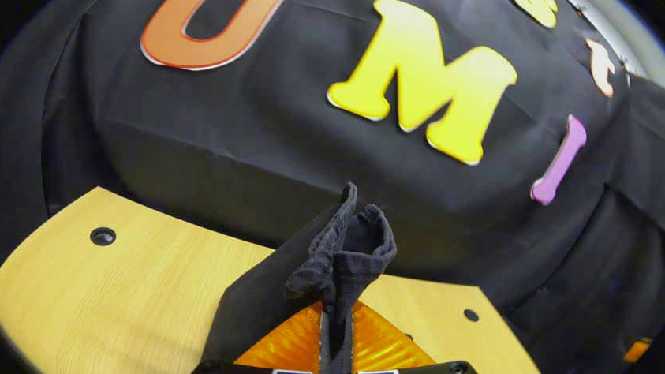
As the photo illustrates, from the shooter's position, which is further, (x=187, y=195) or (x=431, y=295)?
(x=431, y=295)

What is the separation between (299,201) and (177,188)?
0.805 ft

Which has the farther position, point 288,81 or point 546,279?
point 546,279

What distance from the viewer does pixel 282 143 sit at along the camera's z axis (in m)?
0.413

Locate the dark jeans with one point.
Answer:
[344, 248]

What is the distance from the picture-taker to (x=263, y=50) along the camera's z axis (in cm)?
35.4

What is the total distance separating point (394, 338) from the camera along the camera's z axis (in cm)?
9.0

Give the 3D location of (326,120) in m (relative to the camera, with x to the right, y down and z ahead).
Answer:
(-0.011, -0.125, 0.404)

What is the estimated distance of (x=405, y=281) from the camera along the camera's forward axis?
0.550 meters

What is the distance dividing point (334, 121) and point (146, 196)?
421 millimetres

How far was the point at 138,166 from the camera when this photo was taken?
0.399 meters

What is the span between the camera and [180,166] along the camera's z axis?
409mm

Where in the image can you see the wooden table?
(99, 308)

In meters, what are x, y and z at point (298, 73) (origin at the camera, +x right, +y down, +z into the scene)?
(-0.057, -0.211, 0.374)

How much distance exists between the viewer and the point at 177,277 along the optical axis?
316 millimetres

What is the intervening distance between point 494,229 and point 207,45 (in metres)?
0.755

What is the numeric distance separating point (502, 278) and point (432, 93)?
62.7cm

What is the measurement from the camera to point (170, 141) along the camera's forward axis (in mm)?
388
